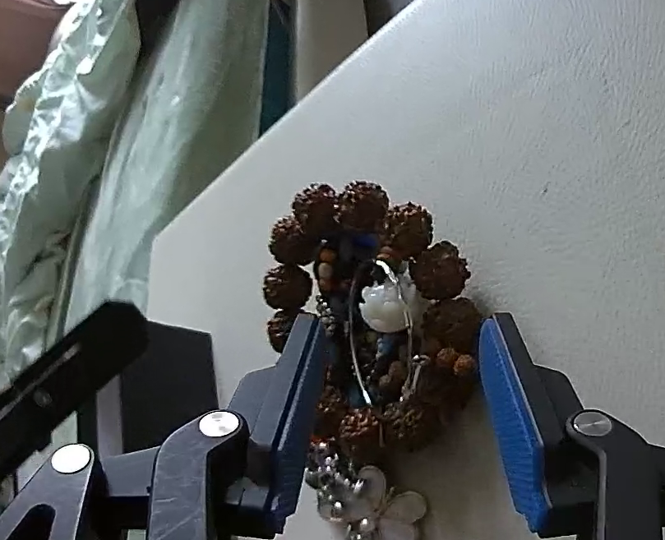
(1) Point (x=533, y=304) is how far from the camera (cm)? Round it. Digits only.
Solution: 14
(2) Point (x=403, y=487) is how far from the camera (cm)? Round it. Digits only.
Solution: 16
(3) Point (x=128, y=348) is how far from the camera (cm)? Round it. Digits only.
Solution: 13
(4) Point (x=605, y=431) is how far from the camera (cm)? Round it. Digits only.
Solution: 7
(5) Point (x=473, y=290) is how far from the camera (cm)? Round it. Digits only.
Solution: 16
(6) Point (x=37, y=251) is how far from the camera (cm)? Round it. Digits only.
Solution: 88
